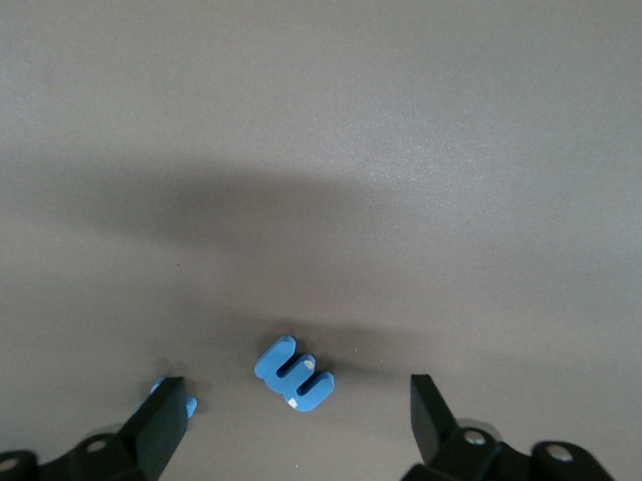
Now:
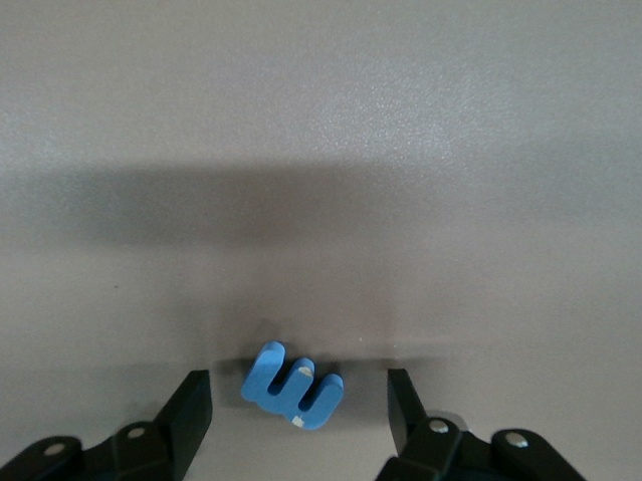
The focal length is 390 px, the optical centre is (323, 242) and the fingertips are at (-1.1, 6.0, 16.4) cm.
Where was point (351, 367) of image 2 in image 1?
[343, 370]
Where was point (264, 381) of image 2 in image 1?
[275, 364]
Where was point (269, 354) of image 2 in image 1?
[284, 345]
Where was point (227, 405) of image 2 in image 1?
[240, 376]
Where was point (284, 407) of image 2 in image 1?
[285, 389]
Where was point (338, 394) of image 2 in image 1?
[329, 388]
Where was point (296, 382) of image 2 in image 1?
[299, 371]
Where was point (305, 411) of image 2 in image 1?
[301, 395]
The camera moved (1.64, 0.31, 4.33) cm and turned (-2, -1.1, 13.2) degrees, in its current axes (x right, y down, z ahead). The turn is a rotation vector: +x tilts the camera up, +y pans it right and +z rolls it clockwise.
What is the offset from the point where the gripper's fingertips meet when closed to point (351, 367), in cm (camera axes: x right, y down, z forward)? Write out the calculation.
Same point in image 1: (343, 370)
Lens distortion: small
With the camera's turn undone = (343, 370) rotated by (2, 1.1, -13.2) degrees = (377, 347)
Disparity in x = 377 − 351 = 26 px
Pixels from centre = 377 − 323 = 54 px
Depth = (focal length × move right − pixels from centre × move ahead) / disparity = (390 × 1.64 − 54 × 4.33) / 26 = (639.6 − 233.82) / 26 = 405.78 / 26 = 15.6 cm
Right of the camera = (x − centre x) × depth / focal length = (351 − 323) × 15.6 / 390 = 1.1 cm
Down from the camera = (y − centre y) × depth / focal length = (367 − 242) × 15.6 / 390 = 5.0 cm
Offset = (right, down, depth) − fingertips = (1.1, 5.0, 15.6) − (-1.1, 6.0, 16.4) = (2.2, -1.0, -0.8) cm
Would closing now pinch that exact spot? maybe
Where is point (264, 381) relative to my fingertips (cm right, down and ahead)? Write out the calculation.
Same point in image 1: (275, 364)
Lens distortion: small
With the camera's turn undone = (275, 364) rotated by (2, 1.1, -13.2) degrees = (310, 356)
Disparity in x = 310 − 264 = 46 px
Pixels from centre = 310 − 323 = -13 px
Depth = (focal length × move right − pixels from centre × move ahead) / disparity = (390 × 1.64 − (-13) × 4.33) / 46 = (639.6 − (-56.29)) / 46 = 695.89 / 46 = 15.1 cm
Right of the camera = (x − centre x) × depth / focal length = (264 − 323) × 15.1 / 390 = -2.3 cm
Down from the camera = (y − centre y) × depth / focal length = (381 − 242) × 15.1 / 390 = 5.4 cm
Offset = (right, down, depth) − fingertips = (-2.3, 5.4, 15.1) − (-1.1, 6.0, 16.4) = (-1.2, -0.6, -1.3) cm
Would closing now pinch that exact spot? yes
